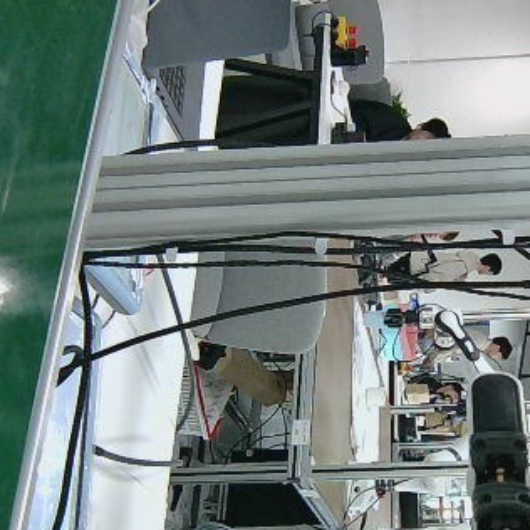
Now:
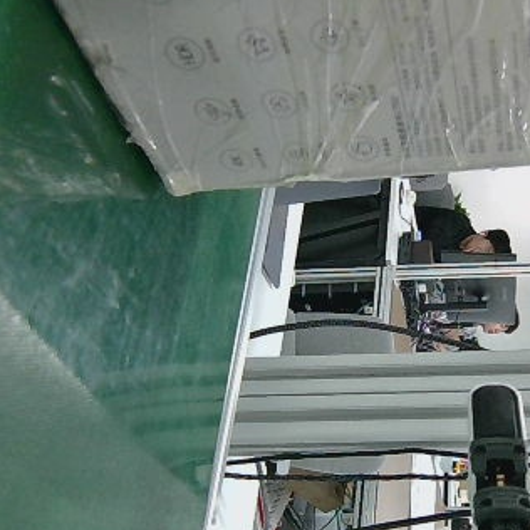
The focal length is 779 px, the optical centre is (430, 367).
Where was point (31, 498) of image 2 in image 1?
out of view
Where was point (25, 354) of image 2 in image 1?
out of view
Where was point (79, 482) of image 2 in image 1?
out of view
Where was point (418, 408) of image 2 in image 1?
[288, 192]
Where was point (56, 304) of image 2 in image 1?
out of view
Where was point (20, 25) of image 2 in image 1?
out of view
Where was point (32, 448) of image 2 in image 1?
out of view
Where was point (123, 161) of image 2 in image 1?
out of view
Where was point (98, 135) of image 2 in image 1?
out of view
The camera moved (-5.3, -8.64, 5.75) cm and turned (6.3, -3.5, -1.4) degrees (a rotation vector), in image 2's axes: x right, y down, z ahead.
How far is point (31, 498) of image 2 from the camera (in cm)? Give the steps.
Same point in image 1: out of view, so can't triangulate
Depth by eye ≈ 18.6 cm
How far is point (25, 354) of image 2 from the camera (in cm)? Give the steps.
Same point in image 1: out of view, so can't triangulate
Depth by eye ≈ 18.4 cm
